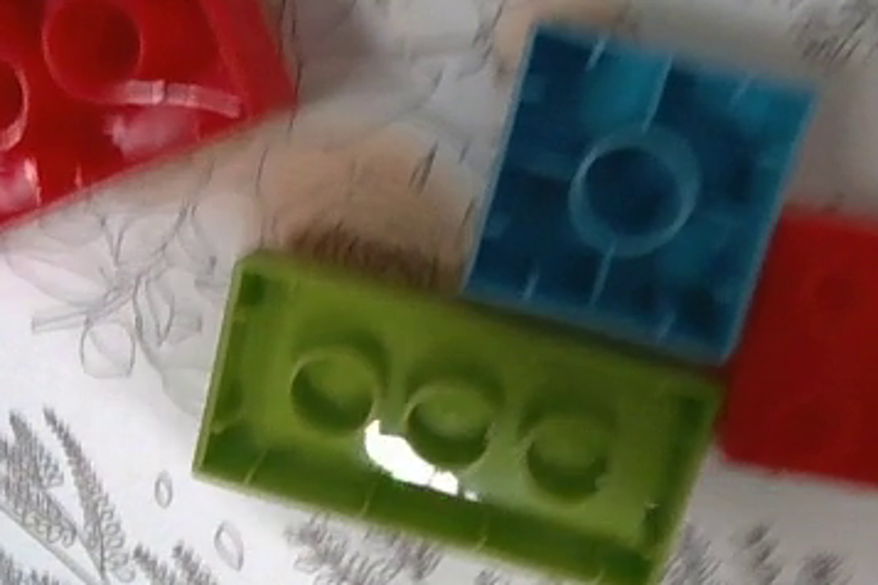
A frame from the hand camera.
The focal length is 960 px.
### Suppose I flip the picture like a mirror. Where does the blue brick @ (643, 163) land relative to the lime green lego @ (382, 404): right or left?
Left

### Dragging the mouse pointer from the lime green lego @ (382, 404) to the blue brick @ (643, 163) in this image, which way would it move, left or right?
Right

